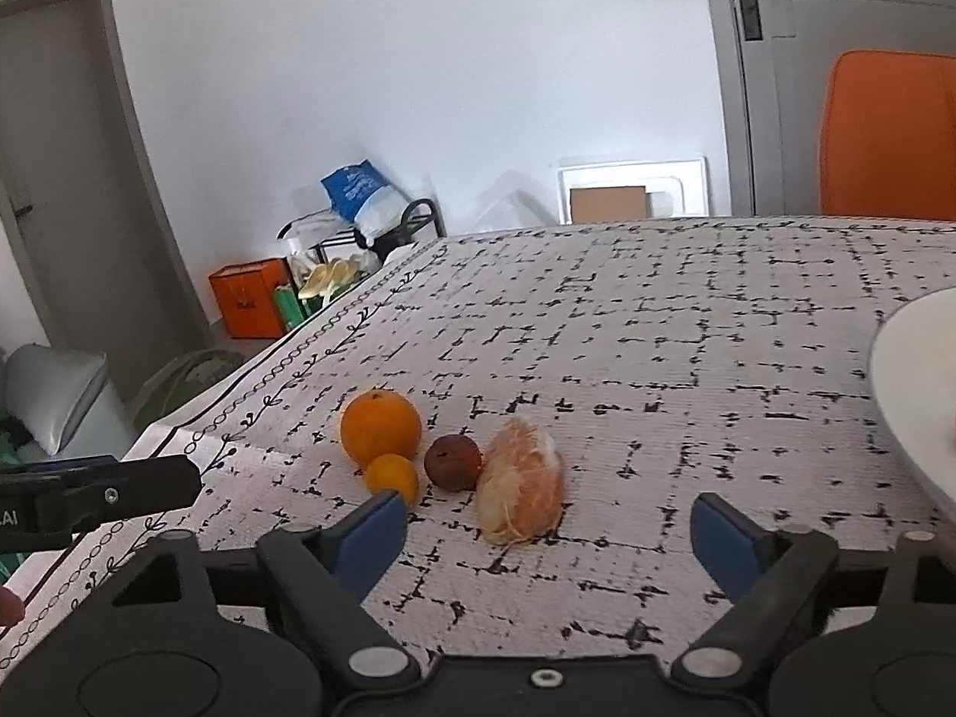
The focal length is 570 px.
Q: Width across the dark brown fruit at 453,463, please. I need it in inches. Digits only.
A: 1.1
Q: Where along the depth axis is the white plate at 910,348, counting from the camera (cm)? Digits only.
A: 22.9
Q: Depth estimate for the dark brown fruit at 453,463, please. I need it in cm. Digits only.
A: 24.5
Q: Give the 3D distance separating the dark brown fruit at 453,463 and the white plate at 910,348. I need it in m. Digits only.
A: 0.219
